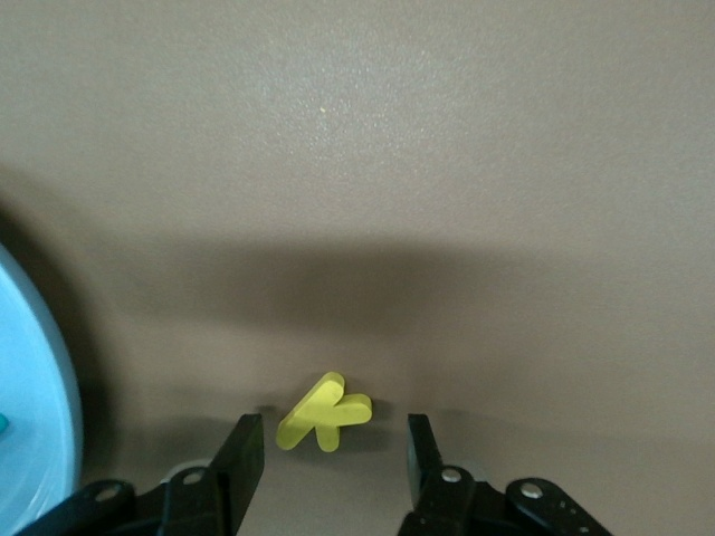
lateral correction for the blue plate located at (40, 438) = Left
